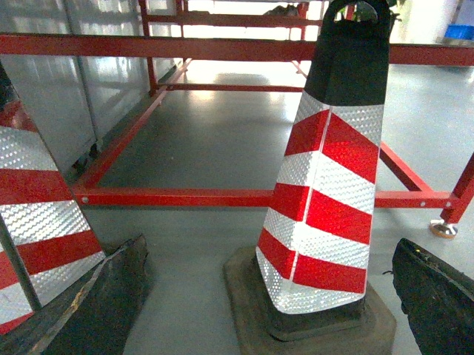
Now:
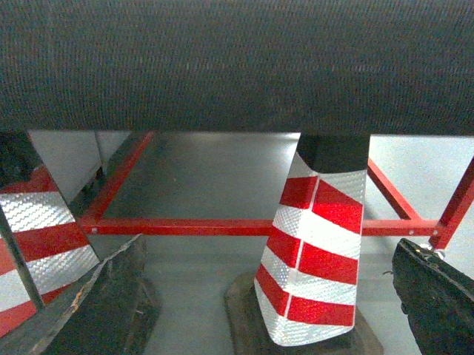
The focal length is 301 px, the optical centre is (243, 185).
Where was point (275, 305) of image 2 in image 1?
[279, 267]
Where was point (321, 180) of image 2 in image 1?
[333, 115]
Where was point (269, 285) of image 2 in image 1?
[273, 247]
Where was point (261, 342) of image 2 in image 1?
[263, 313]
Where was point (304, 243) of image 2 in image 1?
[313, 191]
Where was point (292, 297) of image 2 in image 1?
[299, 256]
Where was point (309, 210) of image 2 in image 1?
[320, 151]
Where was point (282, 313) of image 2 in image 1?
[287, 276]
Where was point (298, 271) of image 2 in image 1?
[306, 225]
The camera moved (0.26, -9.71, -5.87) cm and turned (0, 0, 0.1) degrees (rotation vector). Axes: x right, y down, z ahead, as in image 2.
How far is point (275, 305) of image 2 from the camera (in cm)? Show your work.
Same point in image 1: (279, 267)
Lens distortion: small
Without the rotation = (279, 267) rotated by (0, 0, -0.1) degrees = (279, 267)
Parallax in y = 267 − 305 = -38 px
Pixels from centre = 267 − 185 = 82 px
Depth = (focal length × move down − pixels from centre × move ahead) / parallax = (301 × (-9.71) − 82 × (-5.87)) / (-38) = (-2922.71 − (-481.34)) / (-38) = -2441.37 / (-38) = 64.2 cm
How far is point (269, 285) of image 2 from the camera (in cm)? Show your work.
Same point in image 1: (273, 247)
Lens distortion: small
Without the rotation = (273, 247) rotated by (0, 0, -0.1) degrees = (273, 247)
Parallax in y = 247 − 285 = -38 px
Pixels from centre = 247 − 185 = 62 px
Depth = (focal length × move down − pixels from centre × move ahead) / parallax = (301 × (-9.71) − 62 × (-5.87)) / (-38) = (-2922.71 − (-363.94)) / (-38) = -2558.77 / (-38) = 67.3 cm
